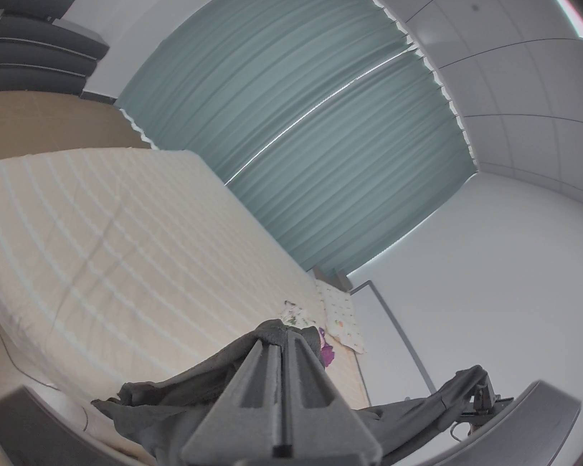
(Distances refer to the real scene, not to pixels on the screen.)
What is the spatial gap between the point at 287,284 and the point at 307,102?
5.138ft

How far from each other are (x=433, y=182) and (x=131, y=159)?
2.623m

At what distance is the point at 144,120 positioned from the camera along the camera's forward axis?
1.428 metres

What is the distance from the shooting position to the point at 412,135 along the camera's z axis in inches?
63.53

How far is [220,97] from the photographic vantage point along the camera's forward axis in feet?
4.672

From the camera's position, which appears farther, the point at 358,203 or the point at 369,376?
the point at 358,203

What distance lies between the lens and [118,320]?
0.280m

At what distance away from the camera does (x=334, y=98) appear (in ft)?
4.847

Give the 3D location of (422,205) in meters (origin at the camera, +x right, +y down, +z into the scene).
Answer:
(1.525, -0.323, 1.912)

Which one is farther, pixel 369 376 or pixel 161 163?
pixel 369 376

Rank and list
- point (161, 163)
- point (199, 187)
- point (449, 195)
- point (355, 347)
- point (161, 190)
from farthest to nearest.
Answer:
1. point (449, 195)
2. point (355, 347)
3. point (199, 187)
4. point (161, 163)
5. point (161, 190)

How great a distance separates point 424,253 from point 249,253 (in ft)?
5.580

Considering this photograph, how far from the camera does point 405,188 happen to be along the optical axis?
1.826 m

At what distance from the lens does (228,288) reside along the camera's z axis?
2.275ft

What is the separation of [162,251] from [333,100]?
5.897 feet

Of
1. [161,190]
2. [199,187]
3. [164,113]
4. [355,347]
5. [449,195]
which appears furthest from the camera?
[449,195]

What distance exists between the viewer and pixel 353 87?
1.436m

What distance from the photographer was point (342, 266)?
7.180 ft

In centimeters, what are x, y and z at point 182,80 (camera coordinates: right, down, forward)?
(-103.0, -150.4, 131.4)

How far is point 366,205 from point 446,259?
95.2 centimetres

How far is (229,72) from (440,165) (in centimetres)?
239.4

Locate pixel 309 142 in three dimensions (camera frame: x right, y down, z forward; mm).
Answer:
(170, -837, 1632)

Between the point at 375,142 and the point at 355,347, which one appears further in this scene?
the point at 375,142
